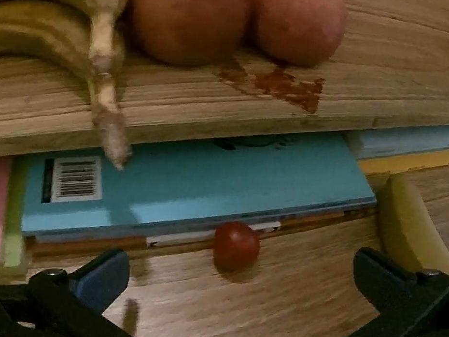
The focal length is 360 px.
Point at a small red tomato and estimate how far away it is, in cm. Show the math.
Position in the image: (236, 242)
Edges: (236, 222), (236, 270)
Size in pixels = 270 - 222 = 48 px
Real size ≈ 2.5 cm
Distance from the camera = focal length * real size / size in pixels = 360 * 2.5 / 48 = 18.8 cm
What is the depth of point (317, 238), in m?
0.217
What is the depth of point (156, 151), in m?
0.207
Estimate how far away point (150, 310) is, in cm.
16.5
